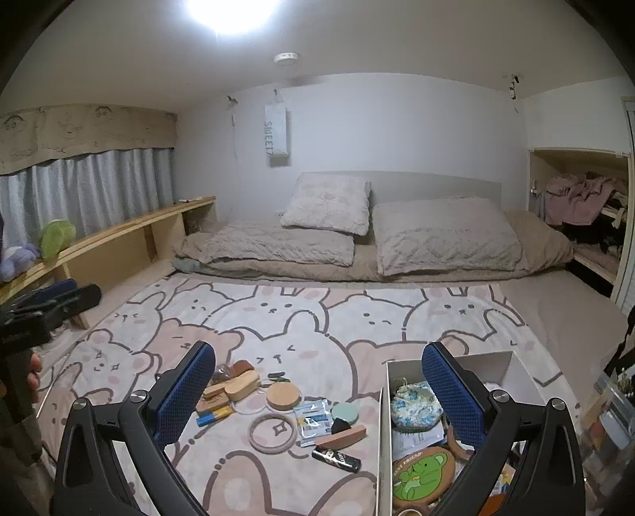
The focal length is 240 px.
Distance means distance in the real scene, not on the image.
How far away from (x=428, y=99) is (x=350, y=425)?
1420 millimetres

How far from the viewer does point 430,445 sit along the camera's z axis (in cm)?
24.9

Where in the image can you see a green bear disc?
[423, 474]

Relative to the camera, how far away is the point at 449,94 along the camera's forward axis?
91.6cm

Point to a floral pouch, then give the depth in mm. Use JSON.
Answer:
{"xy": [415, 405], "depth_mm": 322}

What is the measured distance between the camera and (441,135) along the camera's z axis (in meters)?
1.030

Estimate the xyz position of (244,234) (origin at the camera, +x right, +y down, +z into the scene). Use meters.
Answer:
(-0.326, -0.170, 1.020)

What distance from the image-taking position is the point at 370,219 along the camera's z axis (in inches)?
45.03

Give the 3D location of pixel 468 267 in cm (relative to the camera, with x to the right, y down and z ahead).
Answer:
(58.6, -2.4, 83.8)

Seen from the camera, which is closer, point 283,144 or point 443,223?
point 443,223

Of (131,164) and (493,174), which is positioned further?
(493,174)

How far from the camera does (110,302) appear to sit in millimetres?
721

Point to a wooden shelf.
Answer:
(131, 234)

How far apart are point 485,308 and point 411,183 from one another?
774 millimetres

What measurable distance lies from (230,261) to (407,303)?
0.711 metres

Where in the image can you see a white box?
(384, 437)

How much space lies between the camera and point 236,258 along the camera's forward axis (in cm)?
97.8

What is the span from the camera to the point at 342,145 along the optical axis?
1.145m

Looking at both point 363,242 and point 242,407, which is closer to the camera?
point 242,407

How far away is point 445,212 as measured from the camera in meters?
0.972

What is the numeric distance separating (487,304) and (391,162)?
84.5 centimetres
